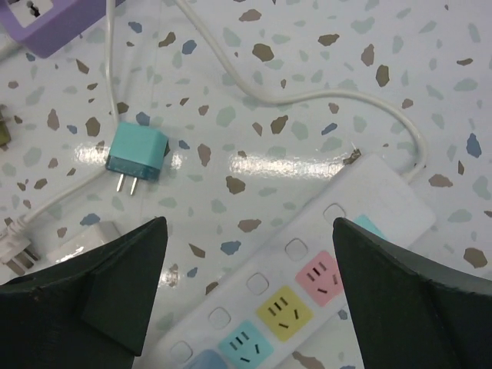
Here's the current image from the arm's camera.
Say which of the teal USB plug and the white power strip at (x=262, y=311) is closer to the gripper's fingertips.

the white power strip

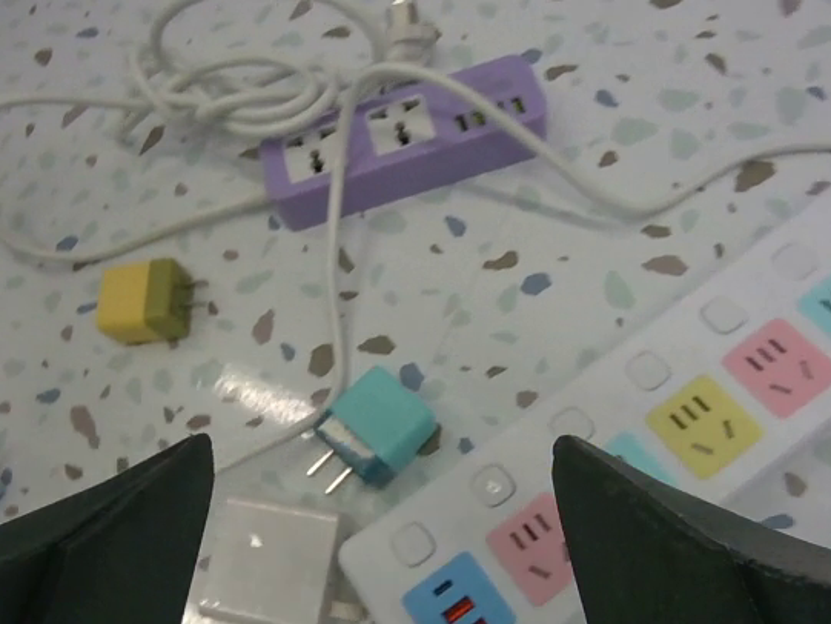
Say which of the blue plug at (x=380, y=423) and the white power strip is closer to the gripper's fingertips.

the blue plug

